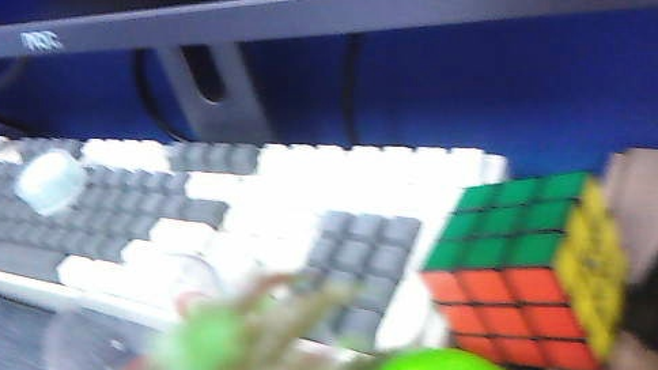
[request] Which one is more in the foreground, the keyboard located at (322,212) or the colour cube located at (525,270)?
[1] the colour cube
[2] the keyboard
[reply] 1
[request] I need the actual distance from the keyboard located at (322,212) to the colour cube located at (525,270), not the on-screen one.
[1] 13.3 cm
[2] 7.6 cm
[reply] 1
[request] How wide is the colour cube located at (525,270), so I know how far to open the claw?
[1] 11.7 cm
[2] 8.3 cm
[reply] 2
